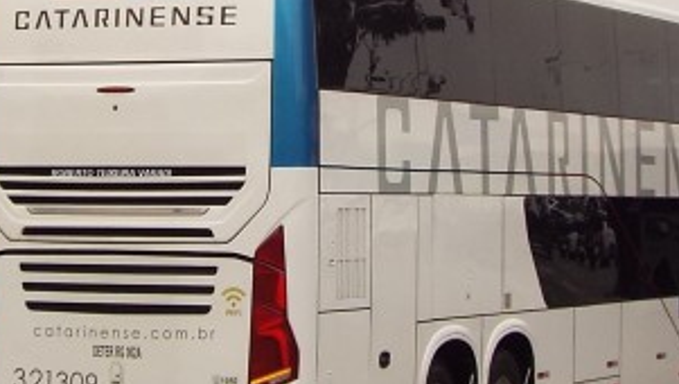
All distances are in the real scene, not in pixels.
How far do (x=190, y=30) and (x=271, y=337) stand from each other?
203 cm

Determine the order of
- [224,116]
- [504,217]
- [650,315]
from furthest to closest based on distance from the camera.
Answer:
1. [650,315]
2. [504,217]
3. [224,116]

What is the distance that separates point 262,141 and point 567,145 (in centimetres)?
460

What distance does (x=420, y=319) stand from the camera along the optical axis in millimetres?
14713

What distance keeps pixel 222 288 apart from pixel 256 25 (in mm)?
1664

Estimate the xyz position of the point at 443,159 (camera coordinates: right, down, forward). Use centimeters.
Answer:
(75, -24, 1515)

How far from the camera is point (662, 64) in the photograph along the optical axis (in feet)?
63.3

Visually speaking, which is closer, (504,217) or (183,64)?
(183,64)

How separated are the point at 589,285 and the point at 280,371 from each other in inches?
199

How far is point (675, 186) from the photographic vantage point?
19554mm

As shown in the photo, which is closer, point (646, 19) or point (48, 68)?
point (48, 68)

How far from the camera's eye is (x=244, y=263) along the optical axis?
43.5 ft

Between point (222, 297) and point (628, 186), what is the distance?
613 centimetres

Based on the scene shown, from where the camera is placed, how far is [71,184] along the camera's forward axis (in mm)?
13747

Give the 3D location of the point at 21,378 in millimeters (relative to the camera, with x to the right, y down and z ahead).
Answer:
(-2081, 1218, 13857)

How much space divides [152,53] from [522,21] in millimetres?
3970

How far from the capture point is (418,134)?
581 inches

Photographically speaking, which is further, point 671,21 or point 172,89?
point 671,21

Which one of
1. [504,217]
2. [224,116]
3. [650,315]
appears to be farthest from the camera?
[650,315]

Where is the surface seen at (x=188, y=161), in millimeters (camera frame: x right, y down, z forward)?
(-959, -193, 13394)

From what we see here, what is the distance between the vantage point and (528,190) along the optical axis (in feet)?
54.0

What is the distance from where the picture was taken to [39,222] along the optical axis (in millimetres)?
13849

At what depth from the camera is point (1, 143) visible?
46.0 ft
